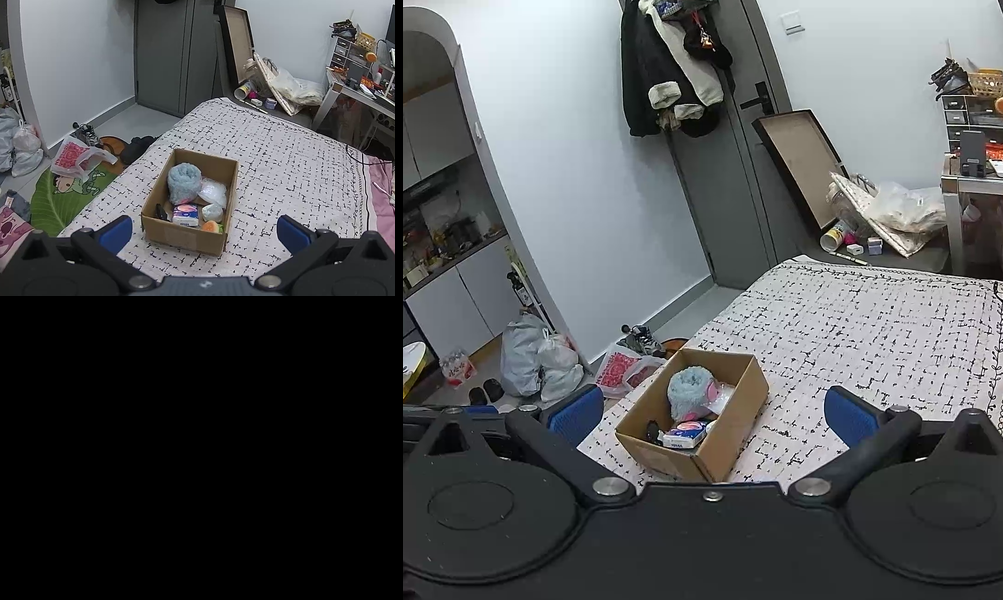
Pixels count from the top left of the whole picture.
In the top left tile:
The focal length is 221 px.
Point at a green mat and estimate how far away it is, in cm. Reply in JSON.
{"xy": [69, 192], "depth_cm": 102.1}
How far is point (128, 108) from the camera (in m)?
1.766
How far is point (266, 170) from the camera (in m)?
0.617
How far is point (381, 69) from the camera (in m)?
0.809
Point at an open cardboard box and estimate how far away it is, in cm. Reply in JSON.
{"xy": [160, 228], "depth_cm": 37.5}
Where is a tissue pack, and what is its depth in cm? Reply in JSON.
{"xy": [186, 215], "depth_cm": 43.1}
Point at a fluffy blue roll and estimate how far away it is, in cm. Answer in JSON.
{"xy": [184, 182], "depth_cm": 46.7}
